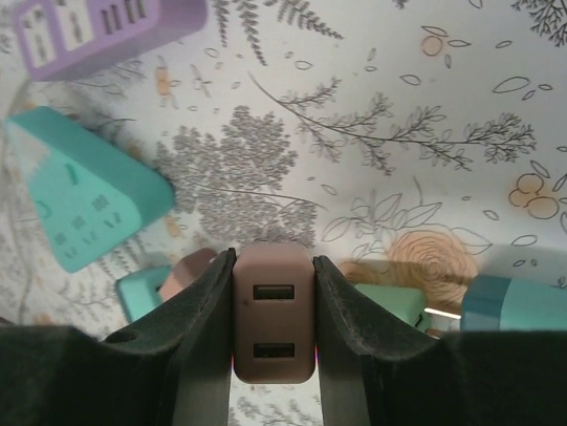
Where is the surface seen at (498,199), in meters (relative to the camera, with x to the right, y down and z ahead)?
(0.082, -0.005, 0.157)

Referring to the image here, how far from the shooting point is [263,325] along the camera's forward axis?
12.5 cm

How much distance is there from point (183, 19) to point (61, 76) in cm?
12.7

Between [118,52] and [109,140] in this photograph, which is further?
[109,140]

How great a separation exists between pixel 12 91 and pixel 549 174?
435 millimetres

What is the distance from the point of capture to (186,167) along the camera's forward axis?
0.261 meters

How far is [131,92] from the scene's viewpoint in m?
0.273

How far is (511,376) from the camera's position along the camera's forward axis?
3.3cm

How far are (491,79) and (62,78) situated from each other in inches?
10.85

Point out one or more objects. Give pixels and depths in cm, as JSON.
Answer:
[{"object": "pink plug", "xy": [274, 322], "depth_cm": 12.5}]

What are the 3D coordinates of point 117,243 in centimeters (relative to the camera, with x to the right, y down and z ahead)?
(-11.5, 2.1, 28.5)

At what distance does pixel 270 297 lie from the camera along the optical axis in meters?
0.126

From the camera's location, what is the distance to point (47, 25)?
10.03 inches

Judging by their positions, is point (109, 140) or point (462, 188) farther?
point (109, 140)

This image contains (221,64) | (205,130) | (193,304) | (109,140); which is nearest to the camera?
(193,304)

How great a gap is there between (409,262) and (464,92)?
7.6cm

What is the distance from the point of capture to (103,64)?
26.9 centimetres

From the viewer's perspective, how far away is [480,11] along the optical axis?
0.142 m
